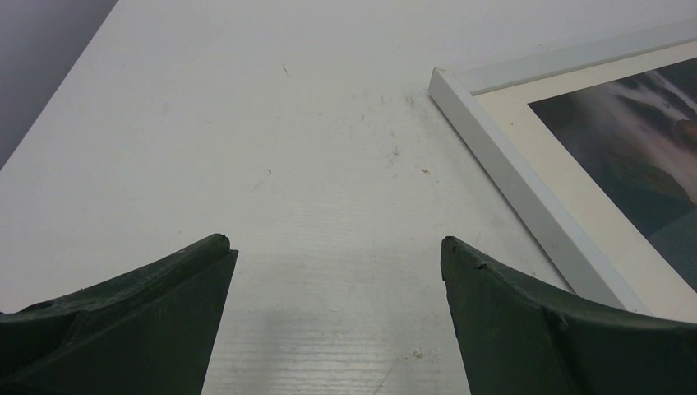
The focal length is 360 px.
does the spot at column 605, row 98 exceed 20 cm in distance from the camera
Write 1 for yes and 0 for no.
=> 1
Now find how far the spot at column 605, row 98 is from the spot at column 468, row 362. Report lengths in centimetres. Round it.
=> 30 cm
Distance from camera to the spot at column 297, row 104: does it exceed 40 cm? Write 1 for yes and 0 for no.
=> 0
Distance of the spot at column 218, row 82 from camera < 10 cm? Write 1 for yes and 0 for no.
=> 0
